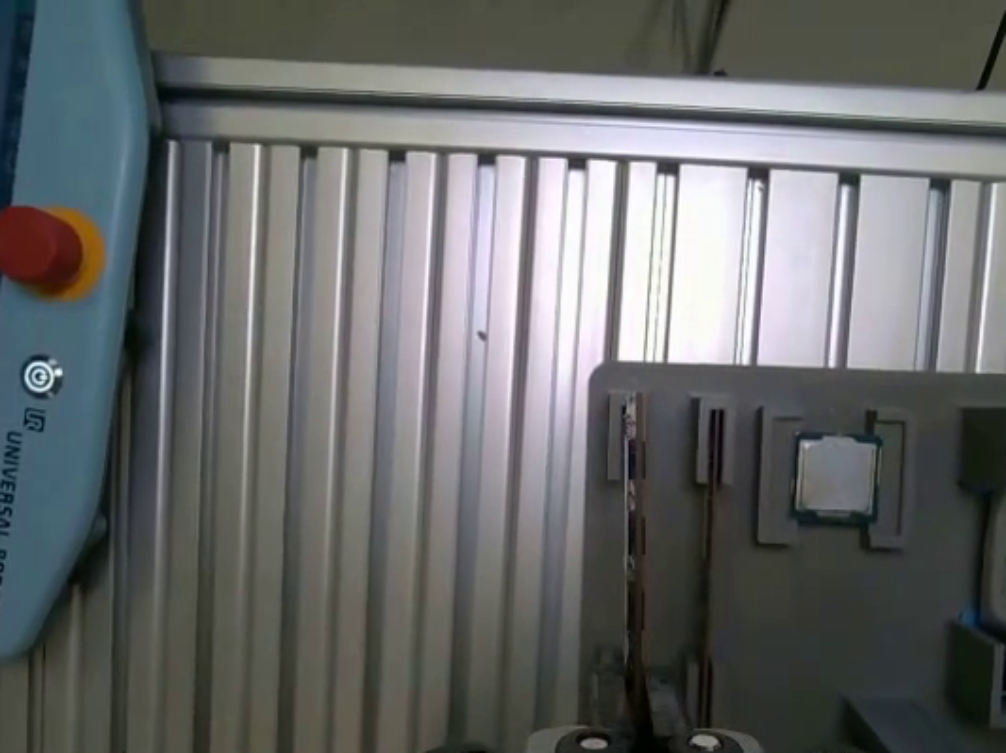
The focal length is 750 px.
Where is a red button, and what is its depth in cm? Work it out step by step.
Pixel: (34, 246)
Endpoints: (18, 282), (52, 214)
Apparent size = sqrt((52 - 18)^2 + (282 - 214)^2) = 76 px
Physical size ≈ 2.8 cm
Depth = focal length * physical size / apparent size = 750 * 2.8 / 76 = 27.6 cm
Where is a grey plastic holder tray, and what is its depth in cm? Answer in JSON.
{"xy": [831, 614], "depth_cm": 32.4}
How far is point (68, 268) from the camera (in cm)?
28.4
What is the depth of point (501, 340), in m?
0.328
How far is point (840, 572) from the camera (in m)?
0.322
